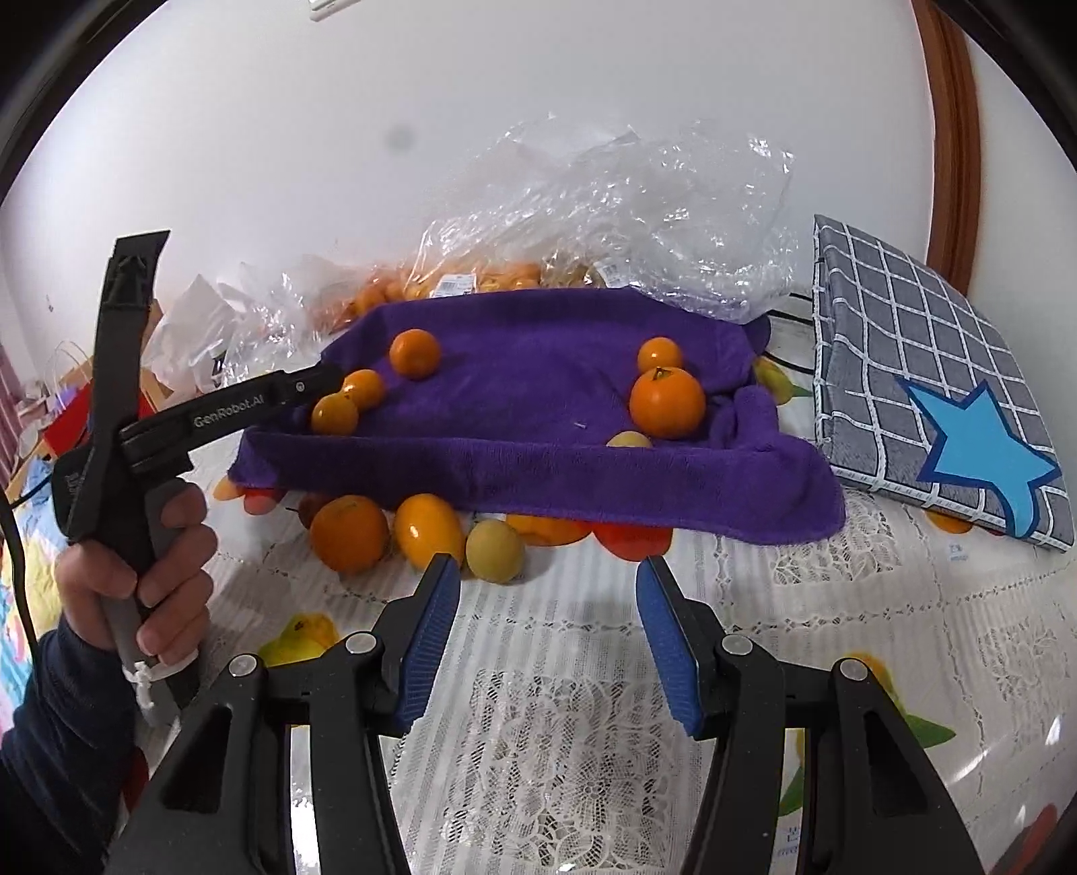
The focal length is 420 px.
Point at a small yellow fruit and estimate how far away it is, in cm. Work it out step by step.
Location: (495, 545)
Edge pixels: (495, 519), (495, 583)
Size in pixels = 583 − 519 = 64 px
Actual size ≈ 2.8 cm
Depth = focal length × actual size ÷ size in pixels = 420 × 2.8 ÷ 64 = 18.4 cm
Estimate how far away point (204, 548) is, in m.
0.145
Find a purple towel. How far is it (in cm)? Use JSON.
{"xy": [510, 429], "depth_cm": 25.8}
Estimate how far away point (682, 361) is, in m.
0.263
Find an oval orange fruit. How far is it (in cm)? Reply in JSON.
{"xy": [667, 402], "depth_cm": 21.4}
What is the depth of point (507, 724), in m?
0.133
